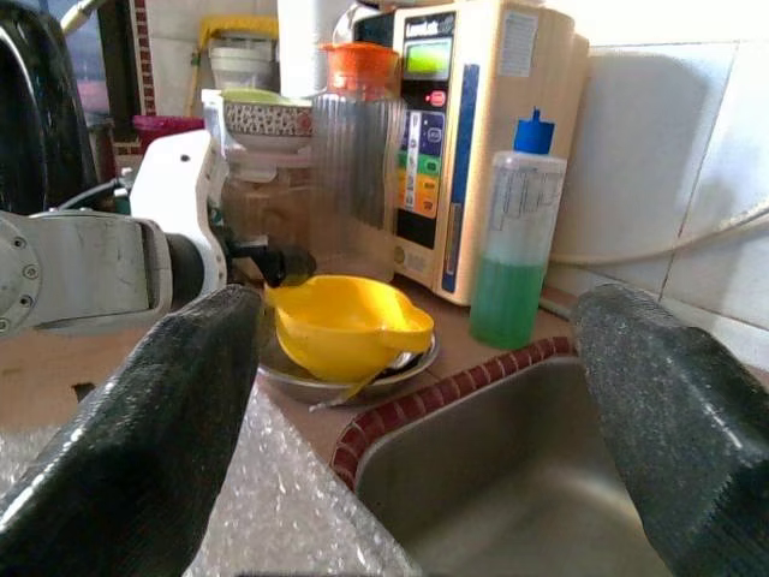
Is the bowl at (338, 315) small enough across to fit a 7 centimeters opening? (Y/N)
N.

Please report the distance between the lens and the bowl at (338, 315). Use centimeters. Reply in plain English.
The bowl at (338, 315) has a depth from the camera of 41.5 centimeters.

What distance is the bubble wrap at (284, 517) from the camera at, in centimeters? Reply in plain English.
Measured from the camera, the bubble wrap at (284, 517) is 23.3 centimeters away.

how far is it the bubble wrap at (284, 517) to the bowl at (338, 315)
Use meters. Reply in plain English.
The 3D distance between the bubble wrap at (284, 517) and the bowl at (338, 315) comes to 0.201 meters.

